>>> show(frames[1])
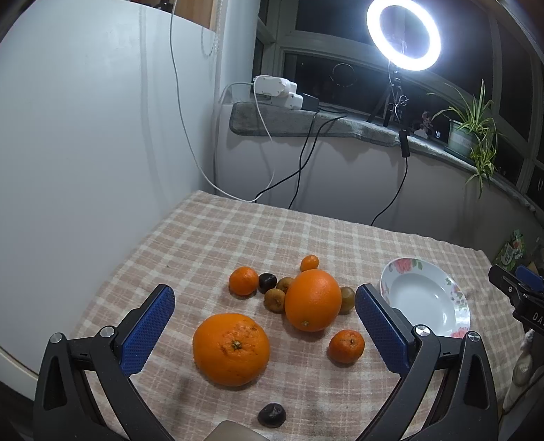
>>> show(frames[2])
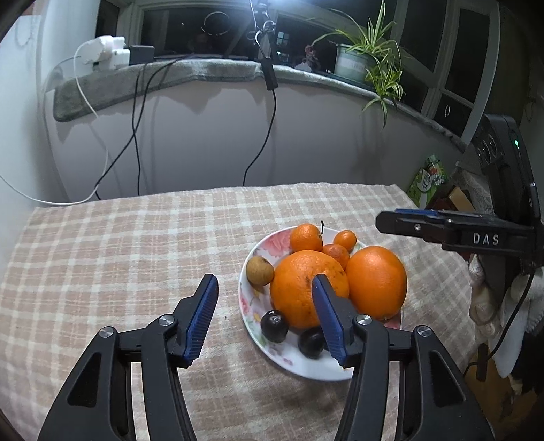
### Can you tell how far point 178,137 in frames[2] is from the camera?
38.8 cm.

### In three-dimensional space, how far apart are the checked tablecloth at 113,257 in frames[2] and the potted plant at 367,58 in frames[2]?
67.2 cm.

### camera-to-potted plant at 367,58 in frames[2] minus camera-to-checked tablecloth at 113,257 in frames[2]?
19.5 cm.

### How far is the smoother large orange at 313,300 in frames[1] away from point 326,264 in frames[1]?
13.1 cm.

